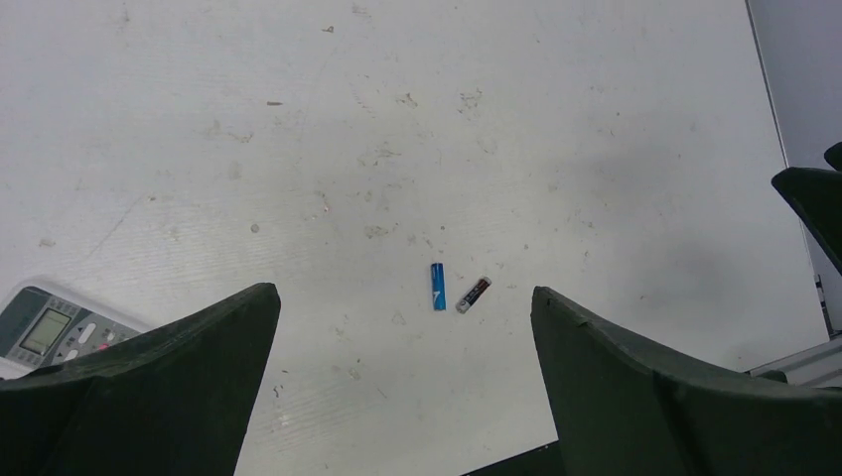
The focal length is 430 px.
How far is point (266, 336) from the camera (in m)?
0.139
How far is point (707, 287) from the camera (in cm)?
52.9
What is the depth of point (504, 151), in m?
0.447
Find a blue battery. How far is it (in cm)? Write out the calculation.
Location: (437, 268)
Edges: (437, 263), (439, 309)
Size in the image = √((439 - 437)² + (309 - 263)²) = 46 px
True size ≈ 4.2 cm
Depth = focal length × true size / size in the image = 430 × 4.2 / 46 = 39.3 cm
